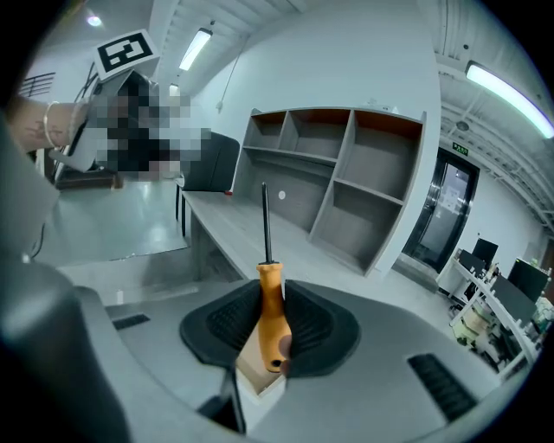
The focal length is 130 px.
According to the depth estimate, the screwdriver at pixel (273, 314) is 0.101 metres from the camera.
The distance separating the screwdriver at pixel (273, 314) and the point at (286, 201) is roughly 0.672 metres.
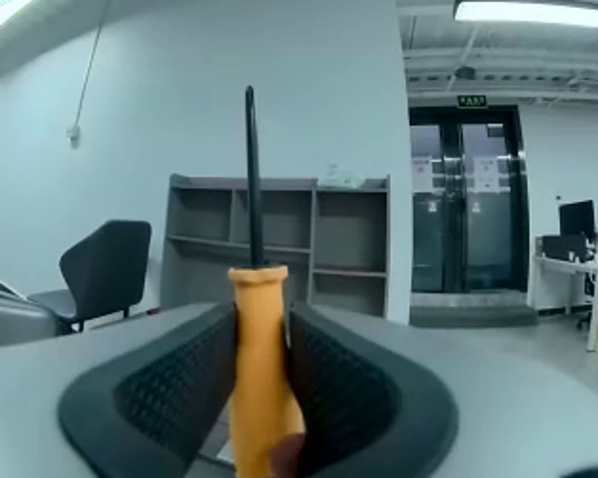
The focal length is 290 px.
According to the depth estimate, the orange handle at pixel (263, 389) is 0.112 metres from the camera.
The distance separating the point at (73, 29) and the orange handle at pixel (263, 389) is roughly 2.856 metres.
